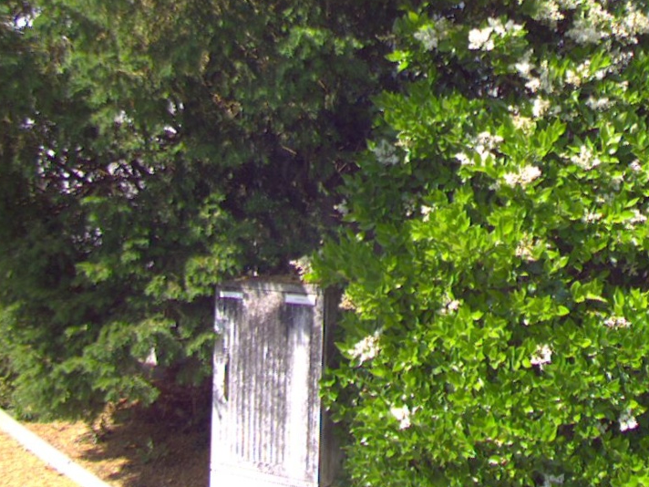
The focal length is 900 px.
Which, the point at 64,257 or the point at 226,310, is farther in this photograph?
the point at 64,257

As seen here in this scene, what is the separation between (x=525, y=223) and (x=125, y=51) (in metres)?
1.85

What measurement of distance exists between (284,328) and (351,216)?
0.58 m

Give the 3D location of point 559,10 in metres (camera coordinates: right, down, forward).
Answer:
(0.99, -0.94, 3.73)

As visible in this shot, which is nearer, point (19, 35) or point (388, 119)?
point (388, 119)

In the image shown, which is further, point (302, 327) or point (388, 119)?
point (302, 327)

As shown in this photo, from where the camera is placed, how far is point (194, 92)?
3.97m

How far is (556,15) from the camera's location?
12.2ft

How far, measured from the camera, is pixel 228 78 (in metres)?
3.87

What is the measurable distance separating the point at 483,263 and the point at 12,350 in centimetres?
263

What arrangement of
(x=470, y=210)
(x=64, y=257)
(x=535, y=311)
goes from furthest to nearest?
(x=64, y=257) > (x=470, y=210) > (x=535, y=311)

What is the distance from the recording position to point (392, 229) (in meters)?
3.85

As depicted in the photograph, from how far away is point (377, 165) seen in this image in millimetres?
3924

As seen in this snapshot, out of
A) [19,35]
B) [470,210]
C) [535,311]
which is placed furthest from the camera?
[19,35]

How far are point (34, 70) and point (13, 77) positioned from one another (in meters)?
0.14

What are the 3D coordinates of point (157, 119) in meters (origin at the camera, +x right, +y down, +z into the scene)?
(-0.69, -0.50, 3.80)

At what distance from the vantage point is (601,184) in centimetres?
356

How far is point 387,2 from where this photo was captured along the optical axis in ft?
14.0

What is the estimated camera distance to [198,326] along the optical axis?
4.42 meters

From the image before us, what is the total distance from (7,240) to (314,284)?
182 cm

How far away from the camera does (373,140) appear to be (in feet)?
13.2

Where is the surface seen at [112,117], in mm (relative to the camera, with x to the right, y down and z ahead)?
(-825, -476, 3573)

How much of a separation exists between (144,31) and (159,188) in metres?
0.76
